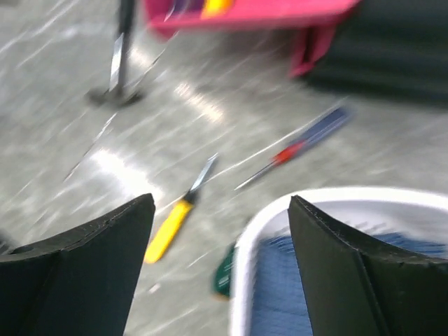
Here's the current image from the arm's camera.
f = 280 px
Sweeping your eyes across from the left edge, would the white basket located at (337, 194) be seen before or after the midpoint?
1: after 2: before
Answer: 1
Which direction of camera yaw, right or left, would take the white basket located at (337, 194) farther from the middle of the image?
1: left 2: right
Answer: 1
